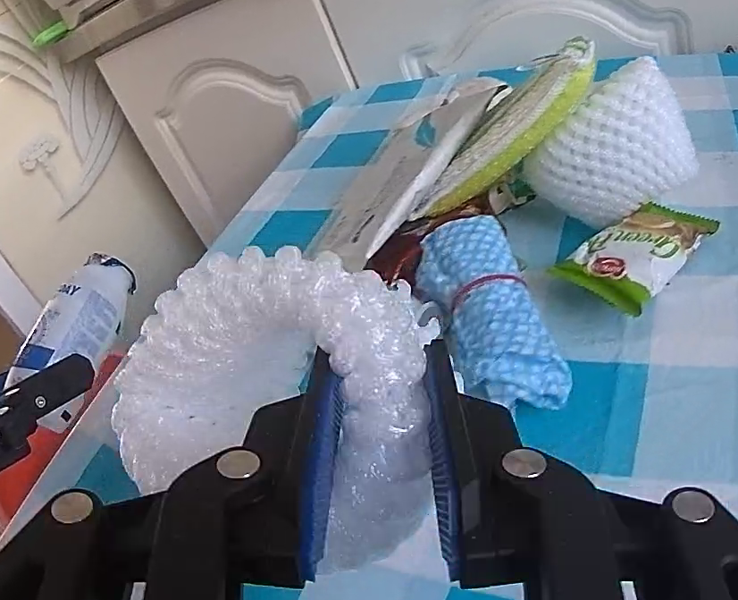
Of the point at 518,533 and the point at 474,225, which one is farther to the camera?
the point at 474,225

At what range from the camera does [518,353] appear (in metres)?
0.211

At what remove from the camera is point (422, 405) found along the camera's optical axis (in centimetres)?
11.0

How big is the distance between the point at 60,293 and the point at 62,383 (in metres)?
0.053

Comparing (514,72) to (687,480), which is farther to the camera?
(514,72)

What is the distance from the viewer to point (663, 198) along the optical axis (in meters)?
0.286

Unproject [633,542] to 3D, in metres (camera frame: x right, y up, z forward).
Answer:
(0.037, -0.037, 0.068)

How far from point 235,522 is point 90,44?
76.6cm

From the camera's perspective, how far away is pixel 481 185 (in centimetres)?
28.6

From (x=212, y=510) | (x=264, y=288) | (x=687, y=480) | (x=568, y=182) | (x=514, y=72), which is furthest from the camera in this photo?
(x=514, y=72)

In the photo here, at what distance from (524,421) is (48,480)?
11.33 inches

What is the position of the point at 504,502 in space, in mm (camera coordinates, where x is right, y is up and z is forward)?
(19, -30, 76)

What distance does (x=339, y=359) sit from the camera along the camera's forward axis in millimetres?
113

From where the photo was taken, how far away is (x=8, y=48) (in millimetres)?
630

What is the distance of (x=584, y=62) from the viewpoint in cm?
23.0

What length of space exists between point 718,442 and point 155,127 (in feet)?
2.563

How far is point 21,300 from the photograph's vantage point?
2.224 ft

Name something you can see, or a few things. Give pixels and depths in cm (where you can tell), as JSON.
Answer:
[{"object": "blue foam net", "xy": [494, 317]}, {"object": "white bubble-wrap sheet", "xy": [289, 380]}, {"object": "white foam net", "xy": [610, 147]}, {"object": "green snack wrapper", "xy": [637, 259], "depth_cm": 23.4}]
